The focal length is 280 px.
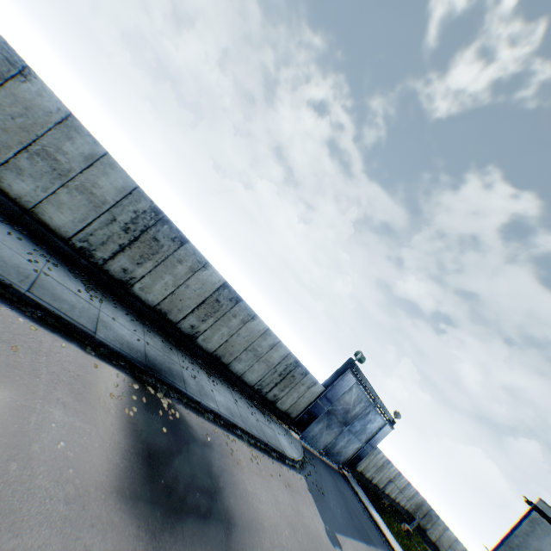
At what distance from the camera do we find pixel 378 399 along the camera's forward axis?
21.5m

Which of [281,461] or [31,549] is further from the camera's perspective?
[281,461]

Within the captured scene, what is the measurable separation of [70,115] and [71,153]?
1.00 meters

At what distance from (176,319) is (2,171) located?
7.09m

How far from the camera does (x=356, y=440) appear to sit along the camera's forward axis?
22.9m

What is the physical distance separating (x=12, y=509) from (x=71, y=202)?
25.7 ft

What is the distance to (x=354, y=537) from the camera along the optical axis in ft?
46.0

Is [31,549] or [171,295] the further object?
[171,295]

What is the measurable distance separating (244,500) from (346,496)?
47.8 feet

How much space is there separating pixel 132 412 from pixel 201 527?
300 cm

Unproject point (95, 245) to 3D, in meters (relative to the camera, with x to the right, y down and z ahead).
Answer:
(-6.06, -1.00, 9.30)

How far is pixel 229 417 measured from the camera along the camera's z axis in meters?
11.2

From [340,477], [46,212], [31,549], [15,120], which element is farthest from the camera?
[340,477]

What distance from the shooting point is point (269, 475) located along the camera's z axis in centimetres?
1093

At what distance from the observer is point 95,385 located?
650cm

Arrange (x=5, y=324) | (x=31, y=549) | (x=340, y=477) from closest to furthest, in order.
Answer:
(x=31, y=549) < (x=5, y=324) < (x=340, y=477)

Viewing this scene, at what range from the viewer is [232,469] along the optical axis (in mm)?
8875

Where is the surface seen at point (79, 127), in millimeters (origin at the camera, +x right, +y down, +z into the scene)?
(-5674, -4277, 7980)

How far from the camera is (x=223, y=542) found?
630 cm

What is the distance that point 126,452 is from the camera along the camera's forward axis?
5.85 m

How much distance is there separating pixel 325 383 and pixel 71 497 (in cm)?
1602

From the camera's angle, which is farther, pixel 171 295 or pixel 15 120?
pixel 171 295

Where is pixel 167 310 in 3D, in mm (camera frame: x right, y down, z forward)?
(-4427, 1429, 11289)
